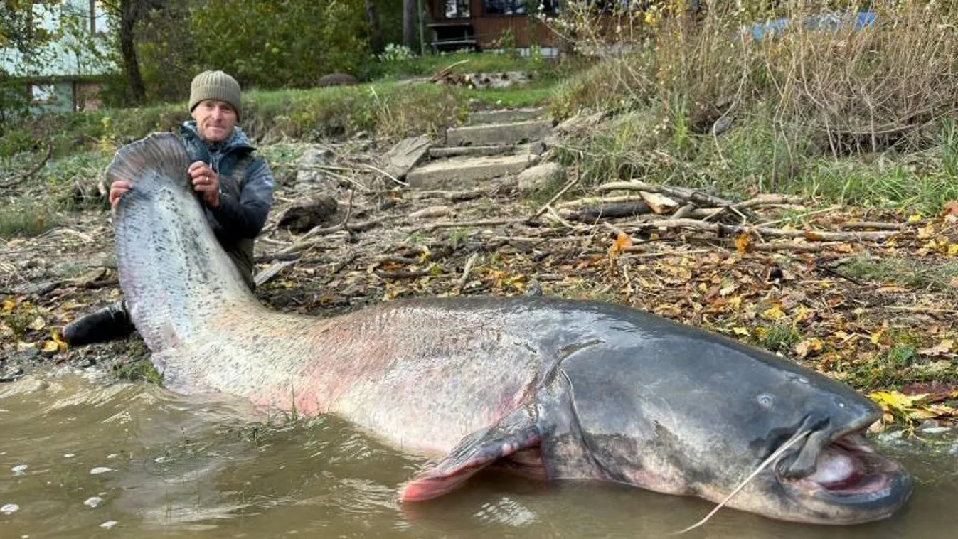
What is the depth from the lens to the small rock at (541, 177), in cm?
720.3
